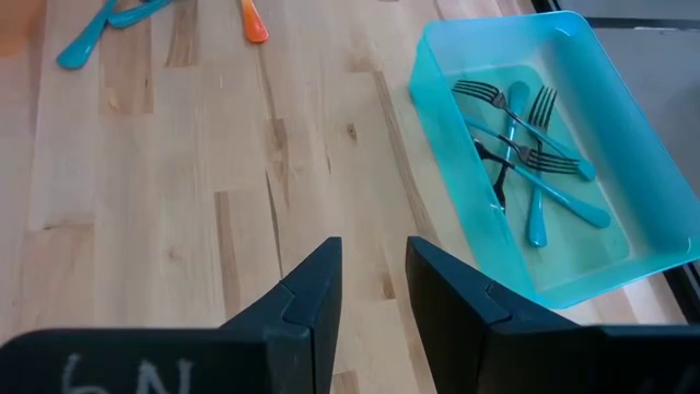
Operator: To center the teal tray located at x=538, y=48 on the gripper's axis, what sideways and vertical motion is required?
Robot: Right 0.203 m, then up 0.070 m.
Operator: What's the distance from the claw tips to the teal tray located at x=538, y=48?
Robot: ~0.394 m.
